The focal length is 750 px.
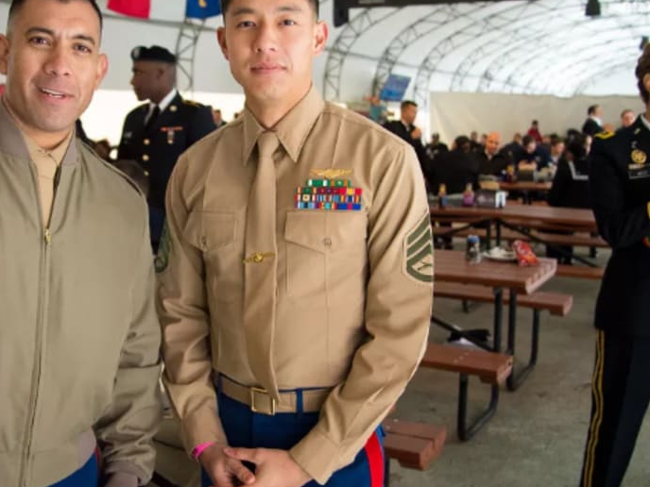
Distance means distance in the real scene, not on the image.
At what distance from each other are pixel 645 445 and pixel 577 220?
9.29 feet

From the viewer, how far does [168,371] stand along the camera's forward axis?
1.63 meters

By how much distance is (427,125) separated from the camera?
3144 cm

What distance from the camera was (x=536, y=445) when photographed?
13.2 ft

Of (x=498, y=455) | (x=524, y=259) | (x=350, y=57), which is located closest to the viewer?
(x=498, y=455)

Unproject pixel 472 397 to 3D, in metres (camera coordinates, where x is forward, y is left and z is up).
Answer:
(4.68, -0.87, -0.92)

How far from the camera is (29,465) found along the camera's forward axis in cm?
135

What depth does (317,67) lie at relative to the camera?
22.5 m

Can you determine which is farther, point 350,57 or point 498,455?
point 350,57

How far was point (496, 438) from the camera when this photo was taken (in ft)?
13.5

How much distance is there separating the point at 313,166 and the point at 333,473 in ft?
2.03

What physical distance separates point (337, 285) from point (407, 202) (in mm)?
215

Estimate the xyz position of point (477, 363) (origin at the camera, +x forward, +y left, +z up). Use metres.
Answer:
(3.71, -0.71, -0.57)

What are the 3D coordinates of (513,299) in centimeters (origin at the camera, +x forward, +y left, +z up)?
(493, -117, -35)

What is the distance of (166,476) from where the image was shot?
2785mm

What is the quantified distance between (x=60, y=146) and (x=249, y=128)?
392 mm

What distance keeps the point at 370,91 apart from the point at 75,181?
24418 mm

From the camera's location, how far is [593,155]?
2845mm

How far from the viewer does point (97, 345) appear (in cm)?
145

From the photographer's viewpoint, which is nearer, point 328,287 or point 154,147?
point 328,287

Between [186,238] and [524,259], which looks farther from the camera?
[524,259]

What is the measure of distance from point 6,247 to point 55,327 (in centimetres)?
17

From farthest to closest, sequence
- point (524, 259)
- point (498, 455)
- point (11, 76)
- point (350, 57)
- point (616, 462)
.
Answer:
point (350, 57) > point (524, 259) > point (498, 455) > point (616, 462) > point (11, 76)
